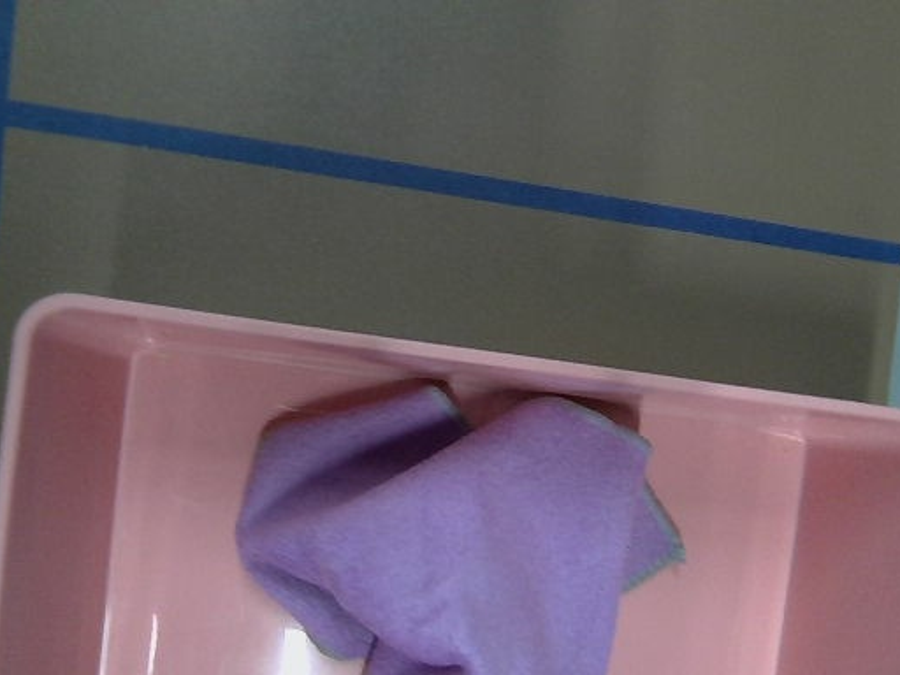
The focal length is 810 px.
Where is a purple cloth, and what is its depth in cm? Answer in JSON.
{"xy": [463, 558], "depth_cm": 29.3}
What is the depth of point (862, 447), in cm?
34.2
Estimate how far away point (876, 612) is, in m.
0.33
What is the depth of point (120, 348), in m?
0.30
